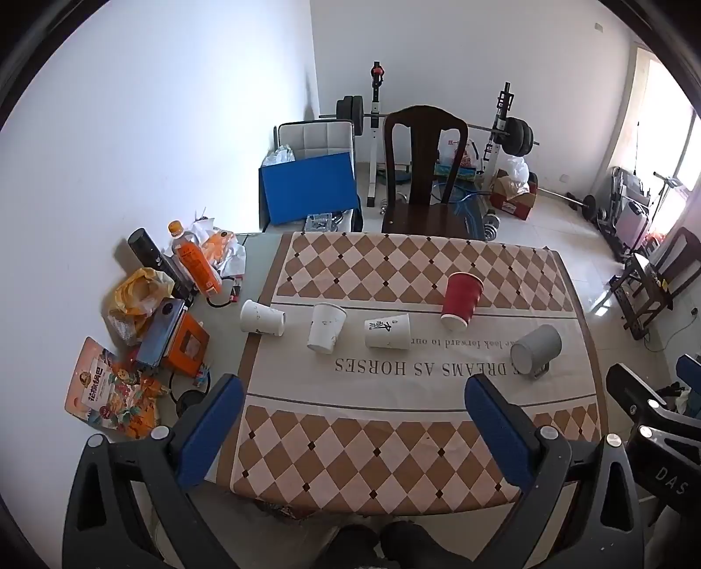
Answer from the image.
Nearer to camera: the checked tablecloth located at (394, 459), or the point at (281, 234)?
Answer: the checked tablecloth located at (394, 459)
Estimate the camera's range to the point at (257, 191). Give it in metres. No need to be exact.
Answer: 1.13 m
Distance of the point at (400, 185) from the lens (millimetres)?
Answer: 2226 mm
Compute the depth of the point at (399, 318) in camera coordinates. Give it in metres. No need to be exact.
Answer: 0.52 m
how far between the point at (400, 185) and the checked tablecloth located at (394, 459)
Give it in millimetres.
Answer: 2244 mm
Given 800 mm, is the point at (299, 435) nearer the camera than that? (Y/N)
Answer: Y
